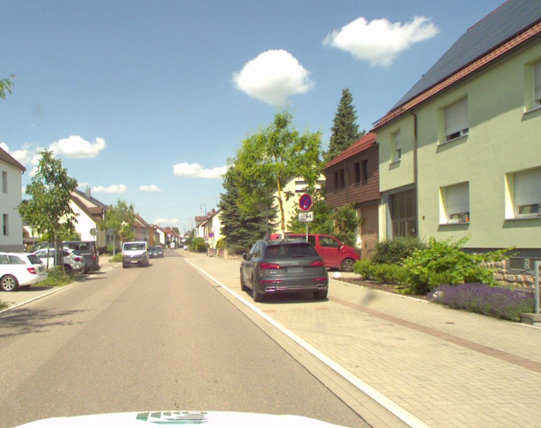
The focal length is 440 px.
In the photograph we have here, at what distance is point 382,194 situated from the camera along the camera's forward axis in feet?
76.5

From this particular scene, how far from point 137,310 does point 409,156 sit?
48.0ft

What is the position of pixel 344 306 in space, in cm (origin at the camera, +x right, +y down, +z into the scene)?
(156, 213, 1077)

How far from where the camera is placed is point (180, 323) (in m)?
8.44

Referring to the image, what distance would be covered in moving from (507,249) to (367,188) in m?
12.0

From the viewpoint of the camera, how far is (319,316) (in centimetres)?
931

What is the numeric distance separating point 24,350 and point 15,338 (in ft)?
3.28

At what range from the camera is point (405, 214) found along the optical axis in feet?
70.9

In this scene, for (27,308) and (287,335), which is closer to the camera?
(287,335)

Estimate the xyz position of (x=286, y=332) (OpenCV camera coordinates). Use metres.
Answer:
(0.20, 2.02, 7.75)

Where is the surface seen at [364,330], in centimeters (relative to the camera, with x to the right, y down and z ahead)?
(149, 197, 792)

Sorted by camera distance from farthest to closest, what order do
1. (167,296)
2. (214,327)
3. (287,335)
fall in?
(167,296)
(214,327)
(287,335)

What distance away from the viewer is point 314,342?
6.98 meters

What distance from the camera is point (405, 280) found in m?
13.9

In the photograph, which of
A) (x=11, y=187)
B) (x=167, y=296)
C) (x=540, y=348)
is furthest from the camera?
(x=11, y=187)

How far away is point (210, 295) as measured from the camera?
13.2m

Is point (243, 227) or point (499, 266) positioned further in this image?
point (243, 227)

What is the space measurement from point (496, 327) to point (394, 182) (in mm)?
14272

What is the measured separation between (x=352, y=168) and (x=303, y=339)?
67.3 feet

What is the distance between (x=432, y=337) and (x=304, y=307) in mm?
3591

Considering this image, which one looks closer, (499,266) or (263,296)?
(263,296)

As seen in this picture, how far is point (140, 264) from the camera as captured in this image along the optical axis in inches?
1230

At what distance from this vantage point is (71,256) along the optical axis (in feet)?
69.8
